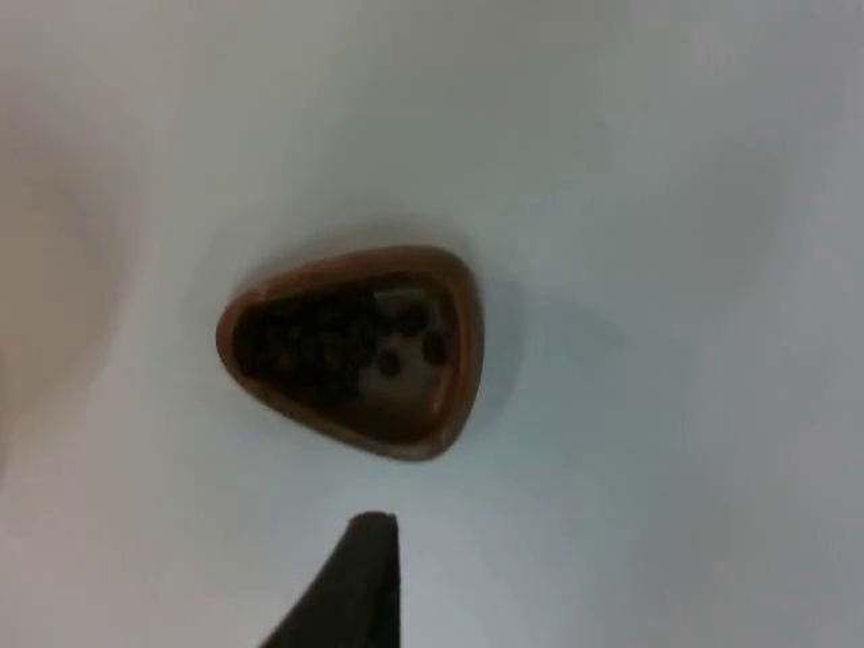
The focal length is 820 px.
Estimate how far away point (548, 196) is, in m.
0.31
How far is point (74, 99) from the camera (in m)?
0.31
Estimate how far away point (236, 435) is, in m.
0.32
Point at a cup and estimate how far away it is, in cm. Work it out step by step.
Location: (358, 351)
Edges: (218, 353), (482, 353)
Size in pixels = 482 - 218 = 264 px
True size ≈ 9.6 cm
Distance = focal length · true size / size in pixels = 820 · 9.6 / 264 = 29.8 cm
